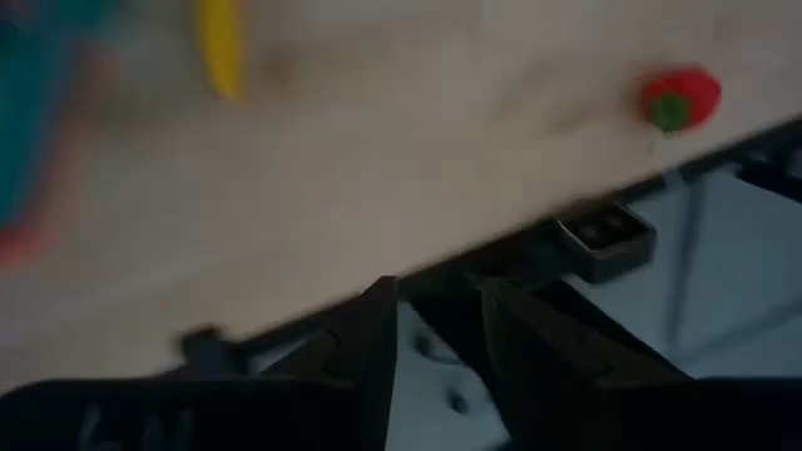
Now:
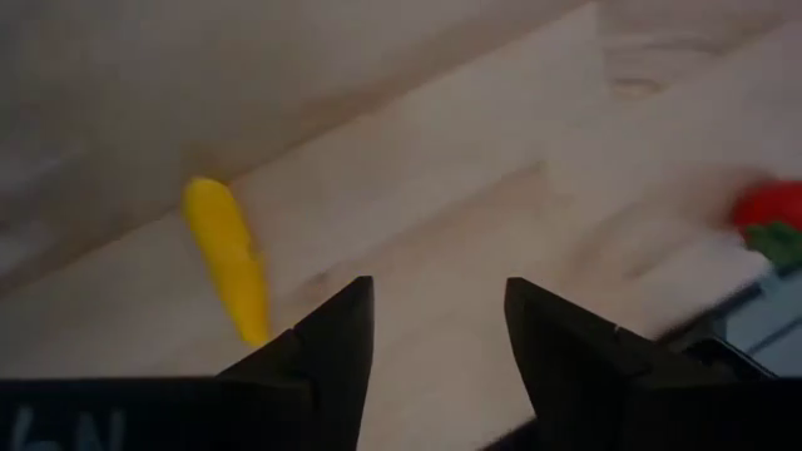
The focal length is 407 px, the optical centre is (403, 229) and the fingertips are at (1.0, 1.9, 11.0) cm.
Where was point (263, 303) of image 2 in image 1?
[239, 64]
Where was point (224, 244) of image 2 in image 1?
out of view
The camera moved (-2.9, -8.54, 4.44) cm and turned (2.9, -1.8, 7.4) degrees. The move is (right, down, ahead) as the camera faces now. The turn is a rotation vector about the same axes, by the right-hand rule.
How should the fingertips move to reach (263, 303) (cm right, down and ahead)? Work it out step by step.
Match in image 1: (239, 64)
Lens distortion: small
Corrected for the turn = (239, 64) rotated by (-2.9, 1.8, -7.4) degrees = (238, 110)
Parallax in y = 110 - 303 = -193 px
Pixels from centre = 110 - 229 = -119 px
Depth = (focal length * move down - pixels from centre * move ahead) / parallax = (407 * (-8.54) - (-119) * 4.44) / (-193) = (-3475.78 - (-528.36)) / (-193) = -2947.42 / (-193) = 15.3 cm
Right of the camera = (x - centre x) * depth / focal length = (263 - 403) * 15.3 / 407 = -5.3 cm
Down from the camera = (y - centre y) * depth / focal length = (303 - 229) * 15.3 / 407 = 2.8 cm
From the fingertips = (right, down, depth) - fingertips = (-5.3, 2.8, 15.3) - (1.0, 1.9, 11.0) = (-6.3, 0.9, 4.3) cm
Between the fingers? no
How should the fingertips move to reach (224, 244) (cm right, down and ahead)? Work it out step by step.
Match in image 1: out of view, so can't triangulate
Estimated depth ≈ 13.0 cm
Right of the camera = (x - centre x) * depth / focal length = (224 - 403) * 13.0 / 407 = -5.7 cm
Down from the camera = (y - centre y) * depth / focal length = (244 - 229) * 13.0 / 407 = 0.5 cm
From the fingertips = (right, down, depth) - fingertips = (-5.7, 0.5, 13.0) - (1.0, 1.9, 11.0) = (-6.7, -1.4, 2.0) cm
Between the fingers? no
